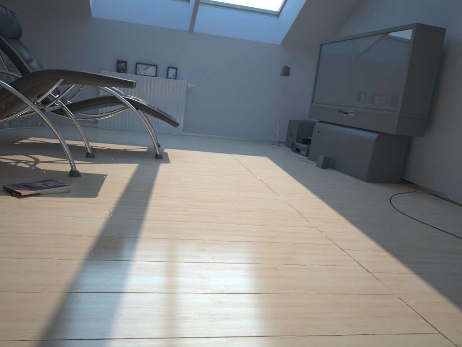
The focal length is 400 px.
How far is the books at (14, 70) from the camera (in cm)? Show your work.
Edge pixels: (7, 57), (18, 74)
Actual span ≈ 24.1 cm
Apparent span = sqrt((18 - 7)^2 + (74 - 57)^2) = 20 px
Depth = focal length * actual span / apparent span = 400 * 24.1 / 20 = 482.0 cm
